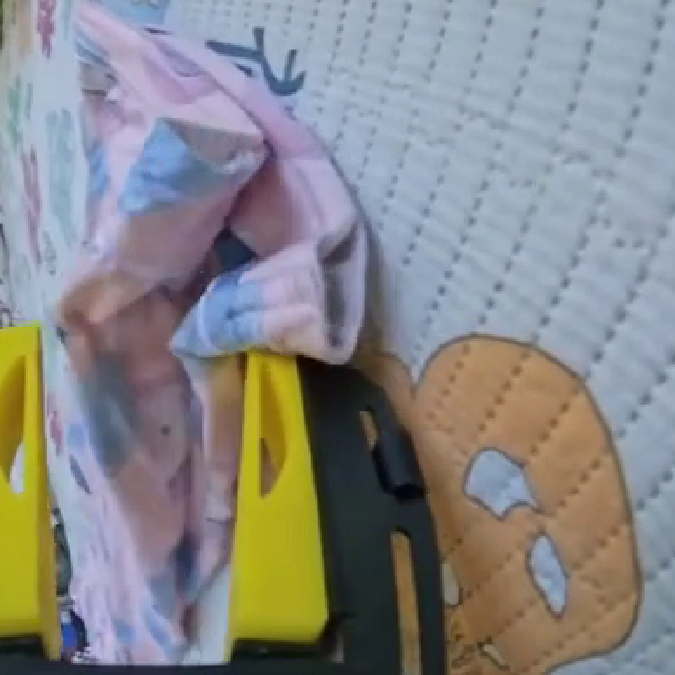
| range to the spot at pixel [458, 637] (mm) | 120 |
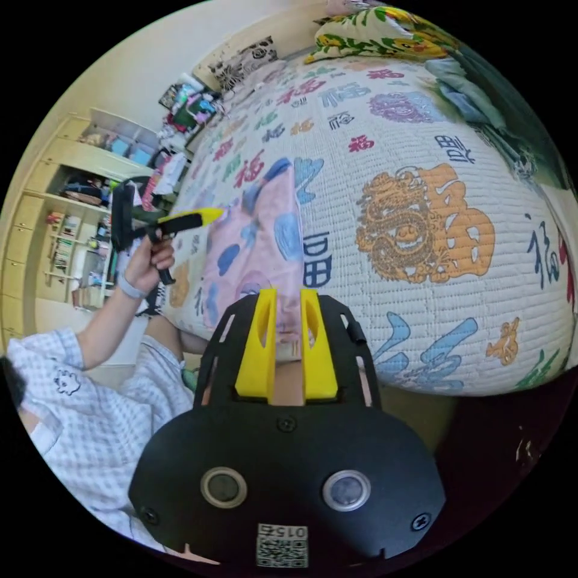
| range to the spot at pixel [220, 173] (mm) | 434 |
